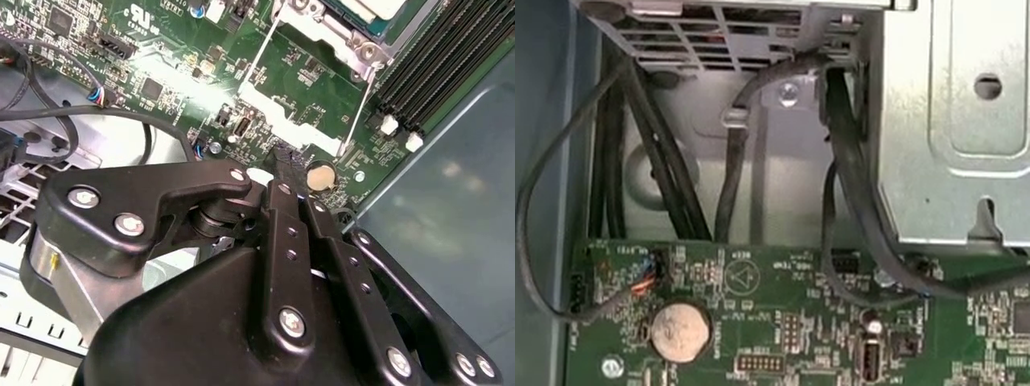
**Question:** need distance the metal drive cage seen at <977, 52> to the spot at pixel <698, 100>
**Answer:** Approx. 12.5 centimeters

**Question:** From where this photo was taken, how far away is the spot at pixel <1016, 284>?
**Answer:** Approx. 21.0 centimeters

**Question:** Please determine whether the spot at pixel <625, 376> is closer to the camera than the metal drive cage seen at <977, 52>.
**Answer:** No

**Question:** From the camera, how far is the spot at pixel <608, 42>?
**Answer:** Approx. 21.5 centimeters

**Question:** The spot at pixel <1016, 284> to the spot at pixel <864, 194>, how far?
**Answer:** Approx. 9.4 centimeters

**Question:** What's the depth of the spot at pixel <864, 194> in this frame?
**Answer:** Approx. 14.7 centimeters

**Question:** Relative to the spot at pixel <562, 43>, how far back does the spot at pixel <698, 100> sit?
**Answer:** Approx. 3.4 centimeters

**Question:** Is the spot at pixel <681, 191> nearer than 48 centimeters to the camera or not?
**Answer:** Yes

